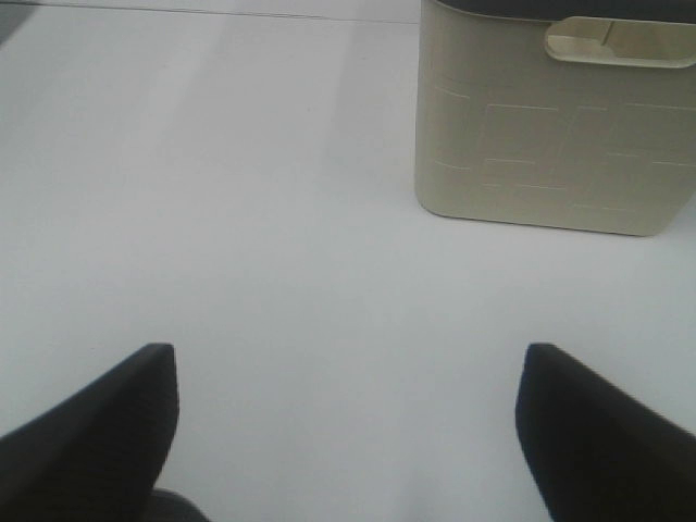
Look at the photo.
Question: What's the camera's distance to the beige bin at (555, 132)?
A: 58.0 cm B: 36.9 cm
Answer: B: 36.9 cm

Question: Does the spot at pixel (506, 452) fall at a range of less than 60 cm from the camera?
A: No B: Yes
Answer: B: Yes

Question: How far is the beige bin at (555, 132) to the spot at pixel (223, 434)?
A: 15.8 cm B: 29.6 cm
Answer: B: 29.6 cm

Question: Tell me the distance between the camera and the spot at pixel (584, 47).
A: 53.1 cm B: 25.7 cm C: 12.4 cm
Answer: A: 53.1 cm

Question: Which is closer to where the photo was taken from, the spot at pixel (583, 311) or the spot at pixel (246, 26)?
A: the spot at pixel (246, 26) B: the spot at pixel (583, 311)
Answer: B: the spot at pixel (583, 311)

